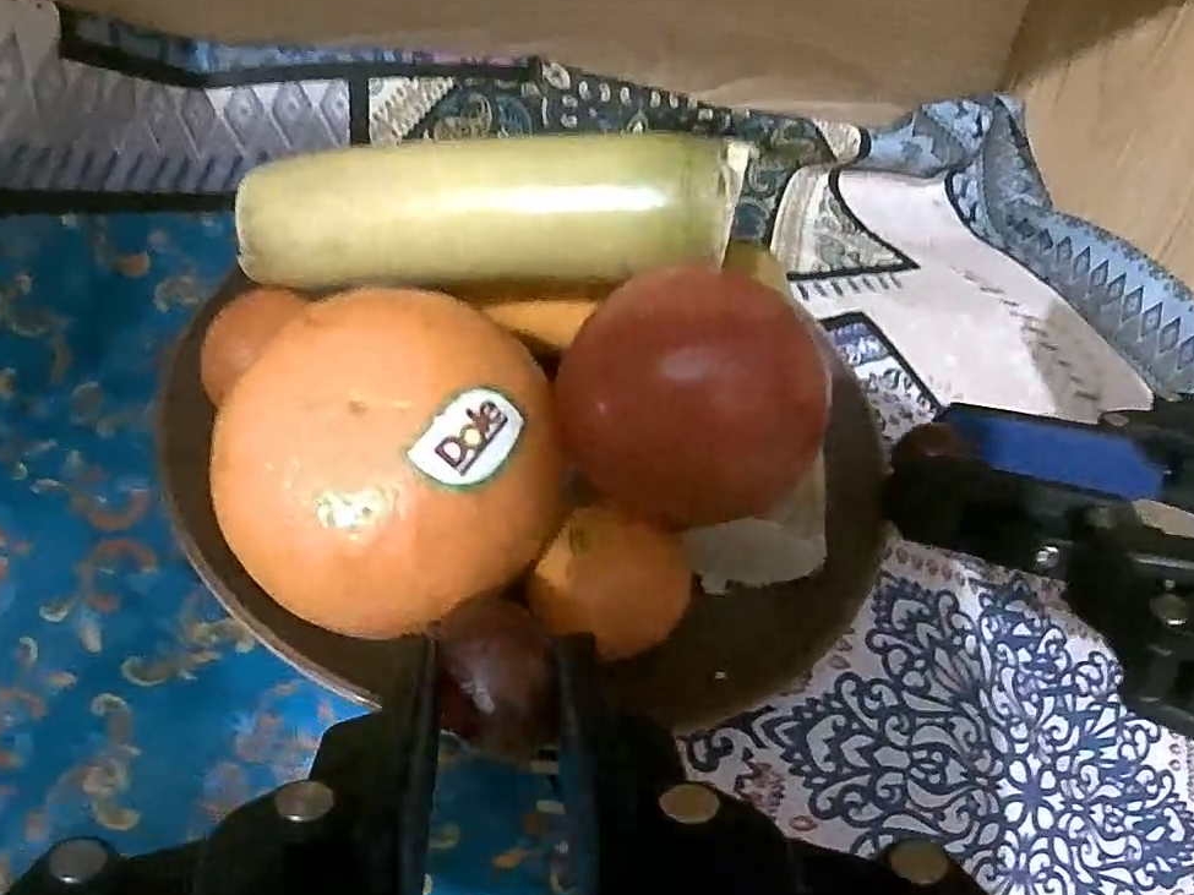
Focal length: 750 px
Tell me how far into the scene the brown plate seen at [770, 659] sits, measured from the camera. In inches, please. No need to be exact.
Its depth is about 6 inches.

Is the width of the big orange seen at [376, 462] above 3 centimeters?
yes

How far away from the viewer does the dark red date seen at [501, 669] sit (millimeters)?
112 millimeters from the camera.

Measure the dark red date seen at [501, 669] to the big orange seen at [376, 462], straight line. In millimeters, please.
About 37 millimeters apart.

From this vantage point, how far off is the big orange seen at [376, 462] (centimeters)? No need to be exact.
12 centimeters or so.

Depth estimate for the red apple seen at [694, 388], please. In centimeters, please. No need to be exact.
Looks like 12 centimeters.

